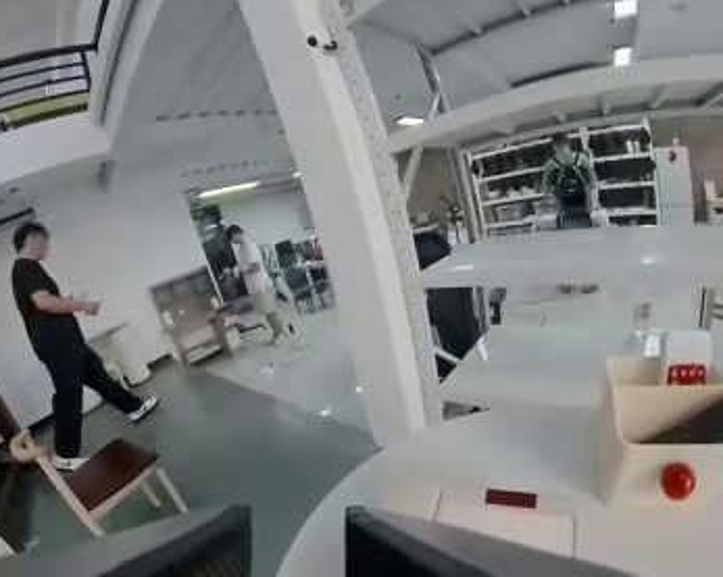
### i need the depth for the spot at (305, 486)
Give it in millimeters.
1268 millimeters

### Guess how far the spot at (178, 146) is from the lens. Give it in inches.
136.6 inches

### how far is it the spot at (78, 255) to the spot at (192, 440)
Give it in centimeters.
301.5 centimeters

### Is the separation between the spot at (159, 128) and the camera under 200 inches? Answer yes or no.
yes

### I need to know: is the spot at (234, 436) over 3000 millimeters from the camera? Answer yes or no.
no

